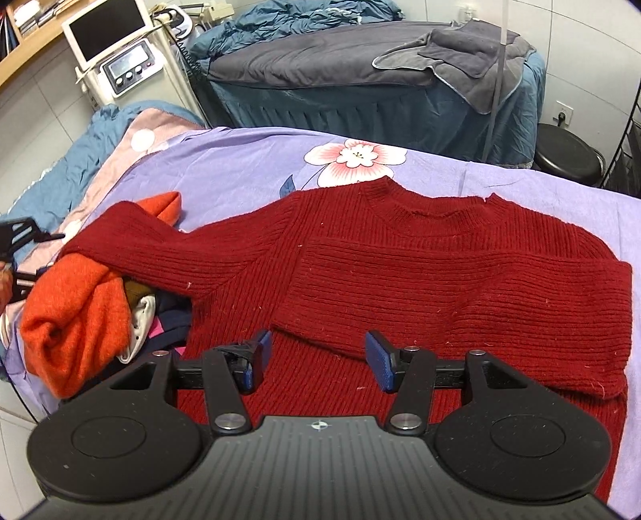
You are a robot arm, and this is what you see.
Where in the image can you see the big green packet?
The camera can't see the big green packet from here.
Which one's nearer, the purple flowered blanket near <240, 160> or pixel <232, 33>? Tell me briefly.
The closer one is the purple flowered blanket near <240, 160>.
